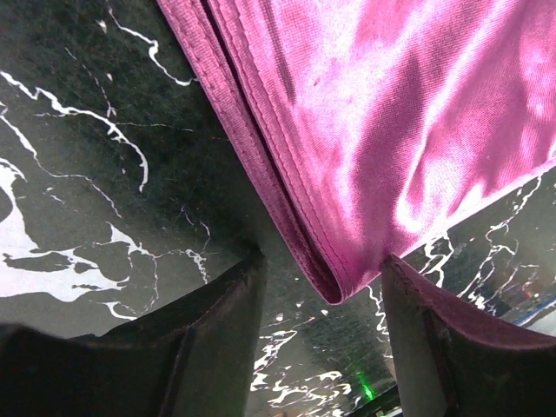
finger-to-cloth at (400, 104) gap: 6.6 cm
